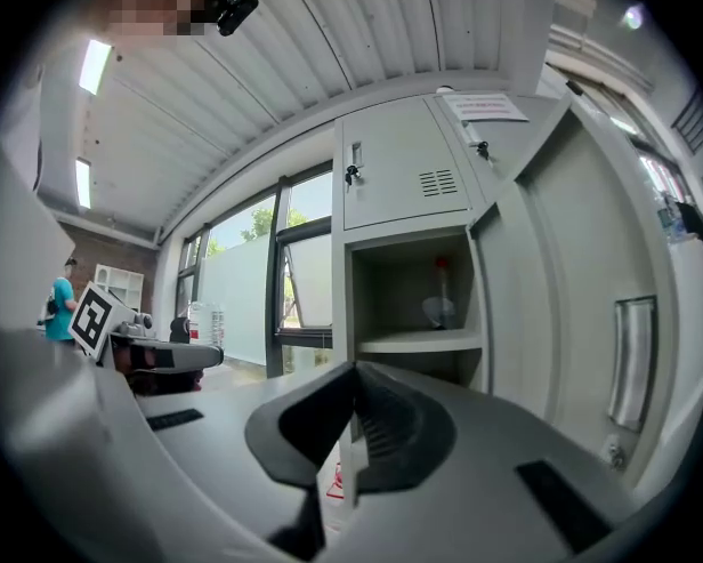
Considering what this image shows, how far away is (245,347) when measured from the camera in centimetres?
153.7

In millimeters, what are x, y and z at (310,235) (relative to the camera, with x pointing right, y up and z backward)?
(-325, 365, -1337)

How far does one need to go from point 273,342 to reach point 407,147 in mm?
1437

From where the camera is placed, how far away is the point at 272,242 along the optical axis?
138.9 cm

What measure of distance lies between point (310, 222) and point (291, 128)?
0.84 m

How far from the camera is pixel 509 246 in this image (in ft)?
0.56

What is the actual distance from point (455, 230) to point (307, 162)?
1615 mm

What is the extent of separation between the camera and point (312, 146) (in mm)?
1221

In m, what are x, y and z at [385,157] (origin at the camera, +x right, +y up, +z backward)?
(0.079, 0.296, -0.352)

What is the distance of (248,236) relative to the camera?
1.72 metres

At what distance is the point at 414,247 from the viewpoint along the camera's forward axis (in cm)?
40.7

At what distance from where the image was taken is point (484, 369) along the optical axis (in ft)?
0.72

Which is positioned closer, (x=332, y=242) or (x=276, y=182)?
(x=332, y=242)

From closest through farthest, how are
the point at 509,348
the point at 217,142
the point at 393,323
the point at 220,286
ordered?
the point at 509,348 → the point at 393,323 → the point at 217,142 → the point at 220,286

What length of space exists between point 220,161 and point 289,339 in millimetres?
2087

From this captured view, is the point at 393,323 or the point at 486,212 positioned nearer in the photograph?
the point at 486,212

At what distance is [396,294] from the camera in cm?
63.5

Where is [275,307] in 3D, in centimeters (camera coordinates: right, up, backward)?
(-60.9, -21.2, -131.8)

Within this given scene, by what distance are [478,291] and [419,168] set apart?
27.8 centimetres

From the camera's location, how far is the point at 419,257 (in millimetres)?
521

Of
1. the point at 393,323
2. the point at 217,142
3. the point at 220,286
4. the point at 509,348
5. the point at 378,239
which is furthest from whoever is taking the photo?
the point at 220,286

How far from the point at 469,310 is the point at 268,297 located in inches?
52.94

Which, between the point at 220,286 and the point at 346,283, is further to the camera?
the point at 220,286
